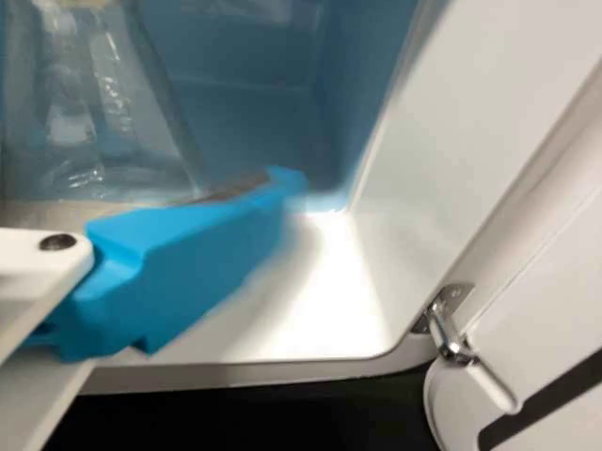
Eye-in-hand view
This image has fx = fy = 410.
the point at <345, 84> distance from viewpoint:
0.232 m
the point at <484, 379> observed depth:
0.140 m
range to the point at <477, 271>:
0.134 m
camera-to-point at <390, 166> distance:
0.178 m
